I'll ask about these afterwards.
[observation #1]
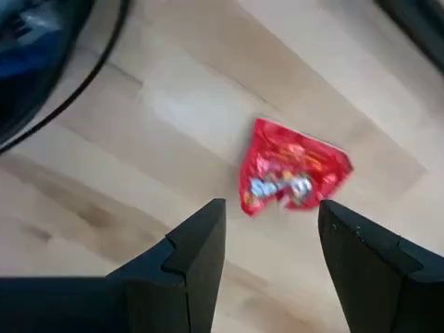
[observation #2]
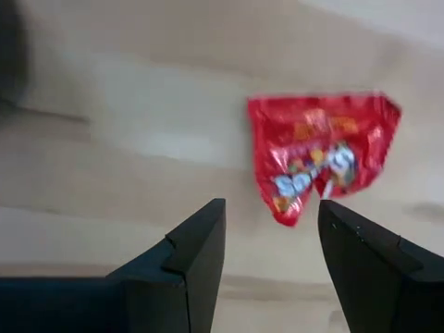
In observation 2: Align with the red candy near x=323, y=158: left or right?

Right.

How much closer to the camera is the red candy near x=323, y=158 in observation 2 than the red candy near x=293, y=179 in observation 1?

5.9 cm.

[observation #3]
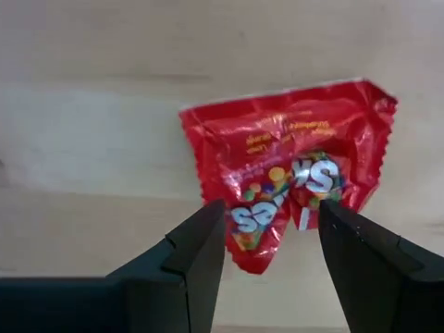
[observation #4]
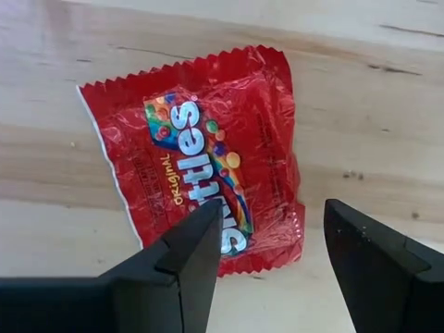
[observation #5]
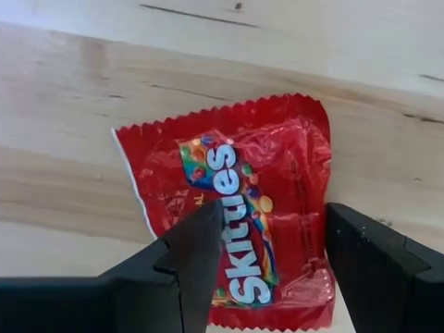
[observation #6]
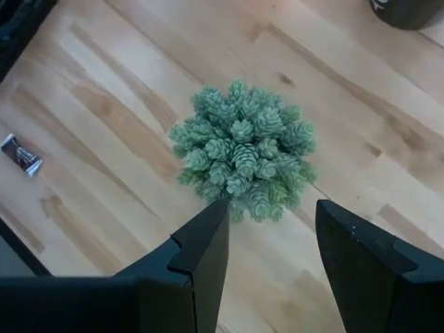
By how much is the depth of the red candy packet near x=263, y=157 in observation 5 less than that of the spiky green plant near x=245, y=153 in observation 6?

17.3 cm.

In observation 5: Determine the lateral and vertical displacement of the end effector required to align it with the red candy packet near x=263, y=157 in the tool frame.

0.7 cm left and 2.5 cm up.

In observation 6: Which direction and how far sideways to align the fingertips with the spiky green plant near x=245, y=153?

1.7 cm left.

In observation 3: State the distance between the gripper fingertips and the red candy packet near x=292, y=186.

1.5 cm.

